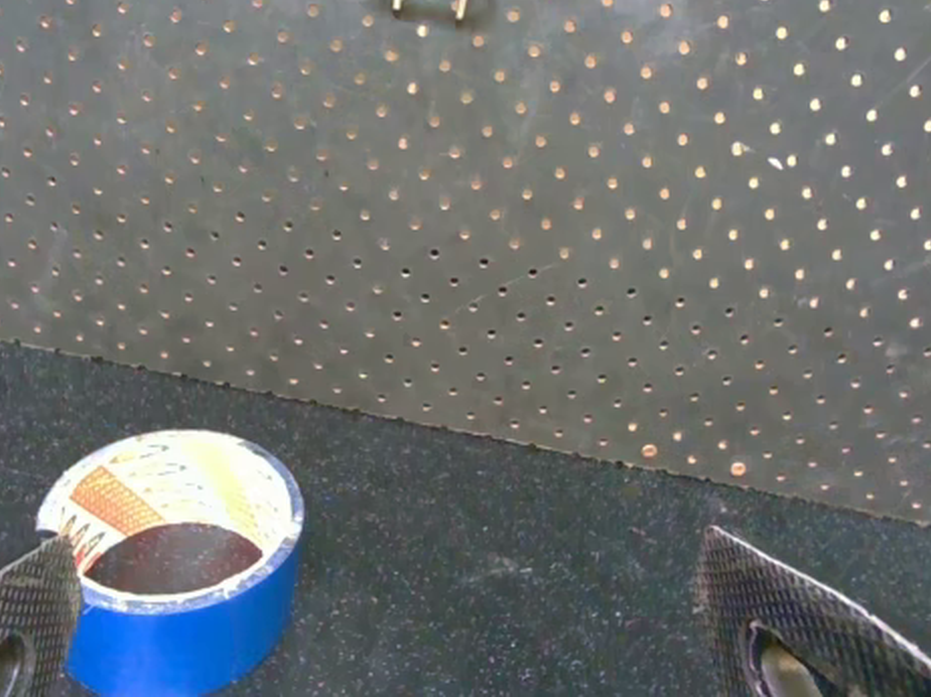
Operator: Can you tell which is nearer the fingertips, the pegboard at (607,222) or the blue tape roll at (160,645)?
Robot: the blue tape roll
